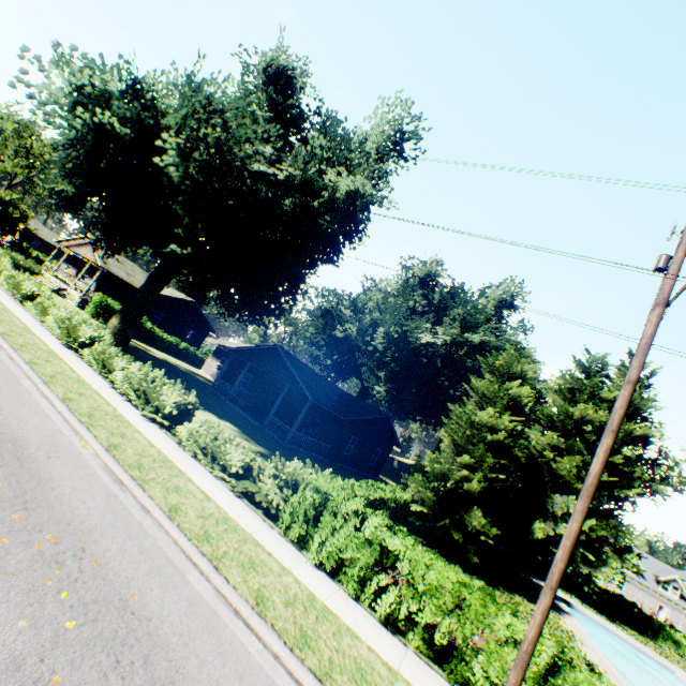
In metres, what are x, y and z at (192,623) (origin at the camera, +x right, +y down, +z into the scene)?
(-2.14, 3.98, 4.87)

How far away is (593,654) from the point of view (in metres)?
15.5

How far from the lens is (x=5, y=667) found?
3193 mm

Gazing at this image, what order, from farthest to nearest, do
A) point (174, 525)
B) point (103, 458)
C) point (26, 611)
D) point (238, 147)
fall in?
point (238, 147) > point (103, 458) > point (174, 525) > point (26, 611)

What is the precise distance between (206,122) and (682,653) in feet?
194

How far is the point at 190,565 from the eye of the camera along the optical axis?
238 inches

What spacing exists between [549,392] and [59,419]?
41887mm

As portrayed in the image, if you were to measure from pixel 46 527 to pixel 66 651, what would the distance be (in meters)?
2.11

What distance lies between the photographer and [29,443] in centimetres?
688

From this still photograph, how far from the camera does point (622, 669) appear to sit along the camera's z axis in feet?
78.1

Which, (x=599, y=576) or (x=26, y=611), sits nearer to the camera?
(x=26, y=611)

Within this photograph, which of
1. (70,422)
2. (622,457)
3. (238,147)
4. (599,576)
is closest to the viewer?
(70,422)

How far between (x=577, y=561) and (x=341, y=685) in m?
33.6

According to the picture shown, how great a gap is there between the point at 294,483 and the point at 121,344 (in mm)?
19033

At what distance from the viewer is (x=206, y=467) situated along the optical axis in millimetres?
10688

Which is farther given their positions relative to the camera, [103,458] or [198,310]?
[198,310]

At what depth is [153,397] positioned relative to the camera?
1266 centimetres

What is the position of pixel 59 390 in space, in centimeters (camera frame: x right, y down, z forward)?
(-831, 140, 1005)

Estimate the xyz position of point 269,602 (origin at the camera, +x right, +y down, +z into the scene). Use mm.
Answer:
(-1298, 4594, 6062)

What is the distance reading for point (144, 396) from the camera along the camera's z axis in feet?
42.1

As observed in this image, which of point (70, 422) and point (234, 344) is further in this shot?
point (234, 344)

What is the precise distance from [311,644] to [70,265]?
58.2 meters

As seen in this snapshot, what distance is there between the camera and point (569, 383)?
36.9 metres
